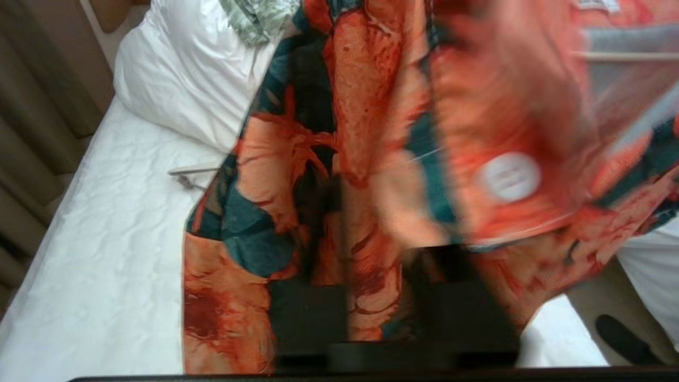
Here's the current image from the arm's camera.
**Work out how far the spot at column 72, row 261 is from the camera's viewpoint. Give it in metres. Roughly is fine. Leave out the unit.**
0.77

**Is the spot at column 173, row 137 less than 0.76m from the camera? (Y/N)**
N

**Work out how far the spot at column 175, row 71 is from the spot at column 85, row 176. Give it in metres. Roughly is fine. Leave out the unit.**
0.38

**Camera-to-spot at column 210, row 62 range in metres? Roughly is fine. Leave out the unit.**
0.88

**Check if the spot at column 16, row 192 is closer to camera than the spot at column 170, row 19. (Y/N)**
N

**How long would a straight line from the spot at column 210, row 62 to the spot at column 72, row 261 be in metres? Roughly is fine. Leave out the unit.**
0.57

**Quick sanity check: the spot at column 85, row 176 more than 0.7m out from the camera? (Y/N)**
Y

